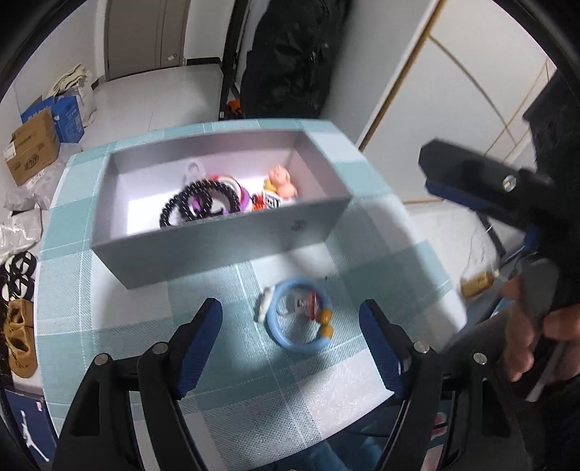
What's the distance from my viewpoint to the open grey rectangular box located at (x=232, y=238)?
142 mm
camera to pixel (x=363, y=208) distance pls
248 mm
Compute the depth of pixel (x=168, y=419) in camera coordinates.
40 mm
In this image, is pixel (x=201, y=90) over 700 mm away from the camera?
Yes
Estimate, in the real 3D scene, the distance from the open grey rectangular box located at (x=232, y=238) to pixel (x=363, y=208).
167 mm
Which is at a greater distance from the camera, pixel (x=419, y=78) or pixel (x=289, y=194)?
Pixel (x=419, y=78)
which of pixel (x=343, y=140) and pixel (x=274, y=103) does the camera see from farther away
Pixel (x=274, y=103)
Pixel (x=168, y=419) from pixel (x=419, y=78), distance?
541 mm
